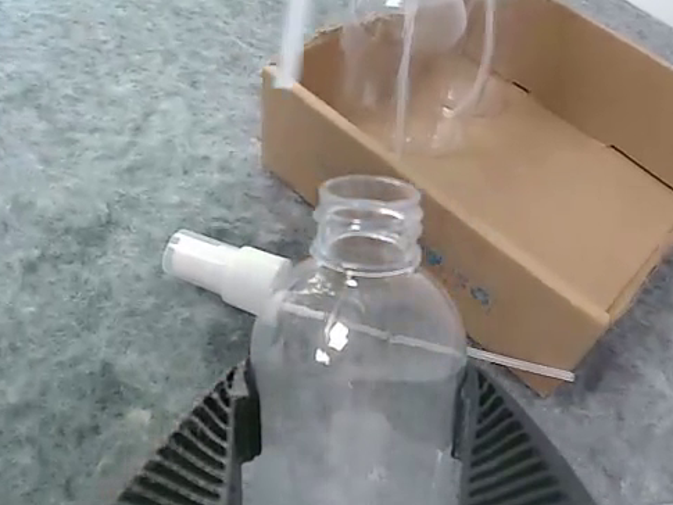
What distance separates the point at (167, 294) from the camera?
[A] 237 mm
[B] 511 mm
A

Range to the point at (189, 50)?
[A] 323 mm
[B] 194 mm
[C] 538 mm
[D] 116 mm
A

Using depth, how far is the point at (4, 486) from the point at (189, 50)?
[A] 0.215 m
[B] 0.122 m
A

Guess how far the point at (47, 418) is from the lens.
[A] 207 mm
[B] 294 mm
A

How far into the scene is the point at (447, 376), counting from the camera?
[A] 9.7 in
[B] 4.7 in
B

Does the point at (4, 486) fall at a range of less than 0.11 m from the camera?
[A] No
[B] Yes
A

